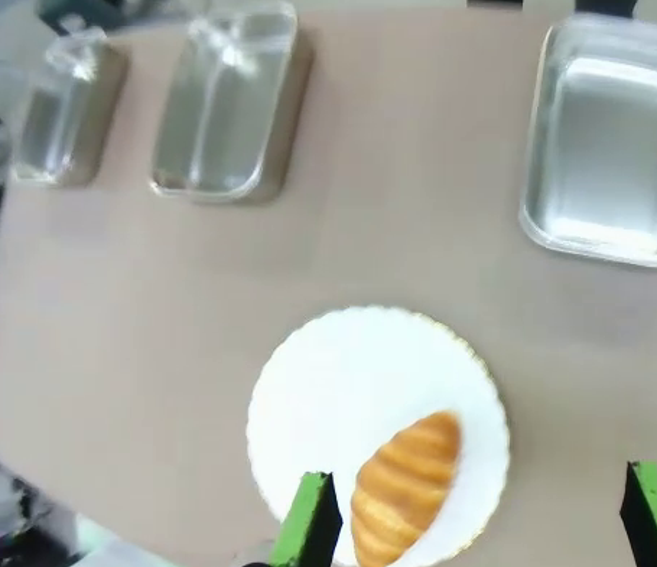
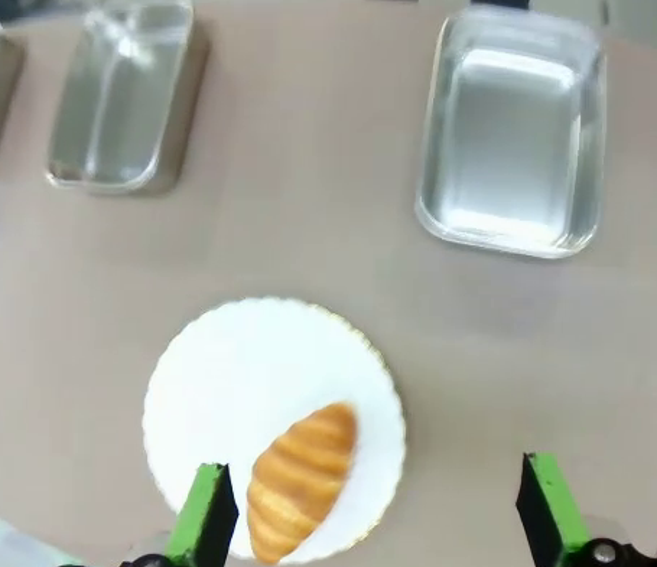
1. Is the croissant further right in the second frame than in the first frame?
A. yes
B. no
B.
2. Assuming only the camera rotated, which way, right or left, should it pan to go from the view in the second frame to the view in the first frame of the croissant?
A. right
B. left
B.
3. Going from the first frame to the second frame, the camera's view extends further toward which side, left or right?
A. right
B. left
A.
